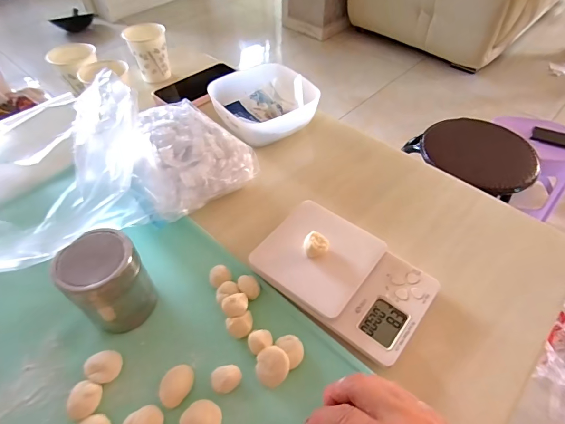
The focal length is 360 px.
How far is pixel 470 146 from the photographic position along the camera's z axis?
1.013m

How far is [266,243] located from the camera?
396 millimetres

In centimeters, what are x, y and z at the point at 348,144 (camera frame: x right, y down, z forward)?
(10.4, -10.7, 56.8)

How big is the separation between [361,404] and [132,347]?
8.70 inches

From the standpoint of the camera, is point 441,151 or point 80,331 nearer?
point 80,331

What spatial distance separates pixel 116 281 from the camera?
316 millimetres

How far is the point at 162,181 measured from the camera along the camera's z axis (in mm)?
413

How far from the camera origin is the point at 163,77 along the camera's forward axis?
0.689 m

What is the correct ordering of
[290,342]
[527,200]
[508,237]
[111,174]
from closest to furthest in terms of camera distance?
[111,174], [290,342], [508,237], [527,200]

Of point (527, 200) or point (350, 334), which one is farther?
point (527, 200)

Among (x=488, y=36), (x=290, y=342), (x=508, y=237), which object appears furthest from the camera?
(x=488, y=36)

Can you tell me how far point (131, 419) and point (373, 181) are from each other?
38.9 centimetres

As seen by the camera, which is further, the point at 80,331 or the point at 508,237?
the point at 508,237

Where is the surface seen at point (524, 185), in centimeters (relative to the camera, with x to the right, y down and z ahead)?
(61.0, -6.8, 90.2)

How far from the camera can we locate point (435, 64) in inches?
98.22

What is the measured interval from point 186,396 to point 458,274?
12.24 inches

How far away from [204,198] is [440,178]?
0.329m

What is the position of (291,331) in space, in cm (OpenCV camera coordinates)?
(0.9, 11.9, 35.6)

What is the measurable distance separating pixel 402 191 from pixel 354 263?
0.524 feet

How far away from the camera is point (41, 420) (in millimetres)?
311

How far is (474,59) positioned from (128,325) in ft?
8.568

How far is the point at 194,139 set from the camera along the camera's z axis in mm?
458

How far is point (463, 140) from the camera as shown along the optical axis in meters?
1.033
